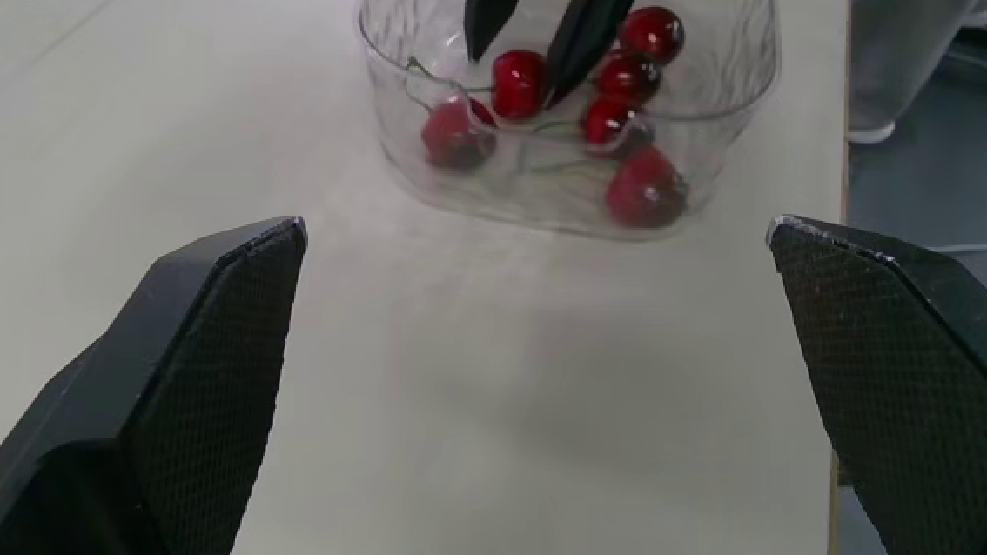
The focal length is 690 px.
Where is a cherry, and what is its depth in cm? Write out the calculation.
Location: (458, 145)
Opposite edges: (422, 133), (493, 133)
Size in the image = 493 - 422 = 71 px
Physical size ≈ 3.1 cm
Distance from the camera = focal length · physical size / size in the image = 690 · 3.1 / 71 = 30.1 cm
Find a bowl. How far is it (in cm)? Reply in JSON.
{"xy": [627, 187], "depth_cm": 27.8}
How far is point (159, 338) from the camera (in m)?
0.064
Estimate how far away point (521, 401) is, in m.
0.231
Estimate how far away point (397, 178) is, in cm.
29.6
